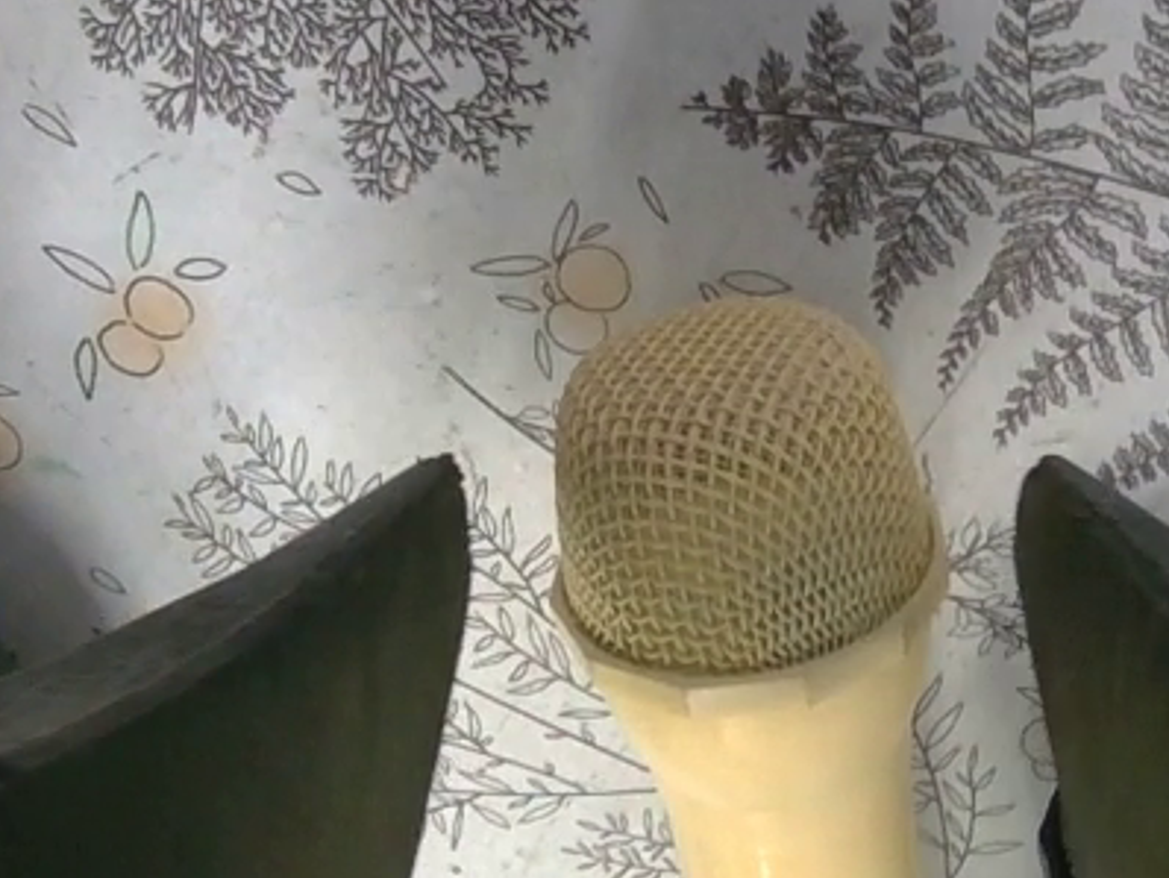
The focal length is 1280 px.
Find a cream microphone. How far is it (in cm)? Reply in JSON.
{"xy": [756, 571], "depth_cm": 14.0}
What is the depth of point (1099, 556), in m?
0.114
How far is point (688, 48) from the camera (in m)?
0.161
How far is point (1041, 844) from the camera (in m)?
0.209
